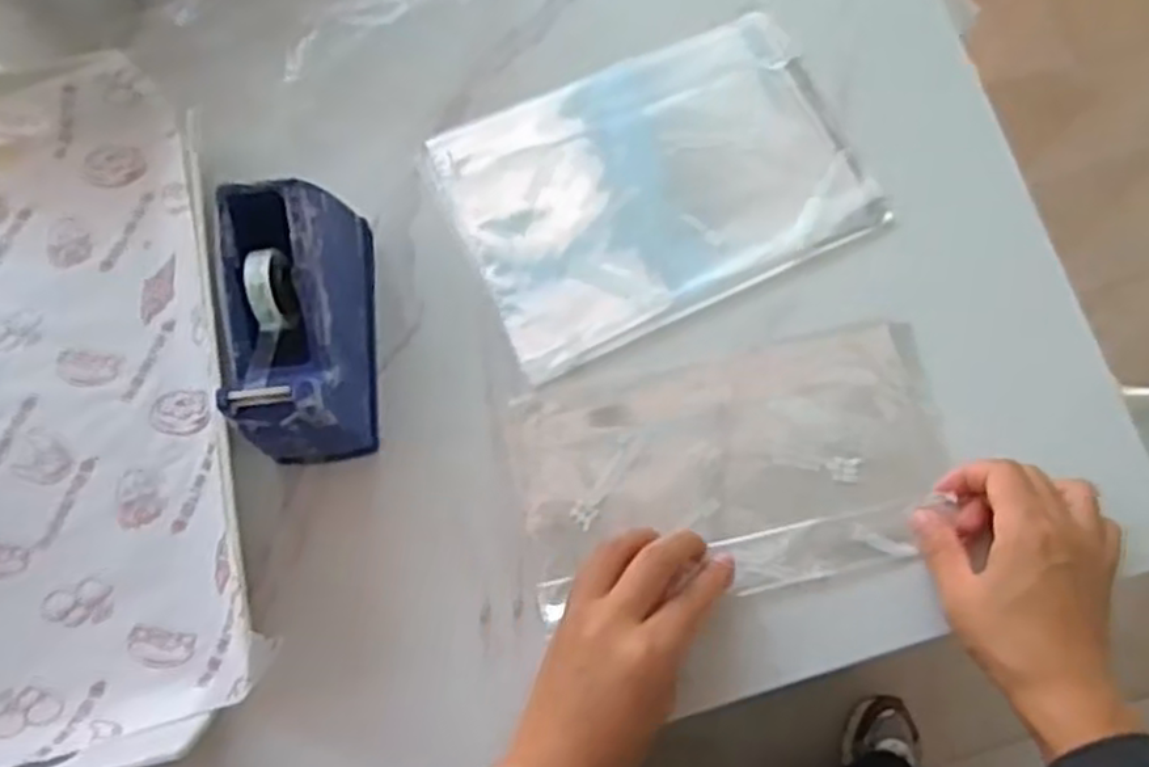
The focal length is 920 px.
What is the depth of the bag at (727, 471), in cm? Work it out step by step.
Opposite edges: (524, 521), (940, 429)
Physical size ≈ 23.1 cm
Size in pixels = √((940 − 524)² + (521 − 429)²) = 426 px
Depth = focal length × physical size / size in pixels = 920 × 23.1 / 426 = 49.9 cm
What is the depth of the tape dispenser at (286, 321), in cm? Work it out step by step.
Opposite edges: (293, 179), (298, 465)
Physical size ≈ 14.8 cm
Size in pixels = √((298 − 293)² + (465 − 179)²) = 286 px
Depth = focal length × physical size / size in pixels = 920 × 14.8 / 286 = 47.6 cm
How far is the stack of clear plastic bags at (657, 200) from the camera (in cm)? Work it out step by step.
Opposite edges: (477, 274), (829, 109)
Physical size ≈ 23.0 cm
Size in pixels = √((829 − 477)² + (274 − 109)²) = 389 px
Depth = focal length × physical size / size in pixels = 920 × 23.0 / 389 = 54.4 cm
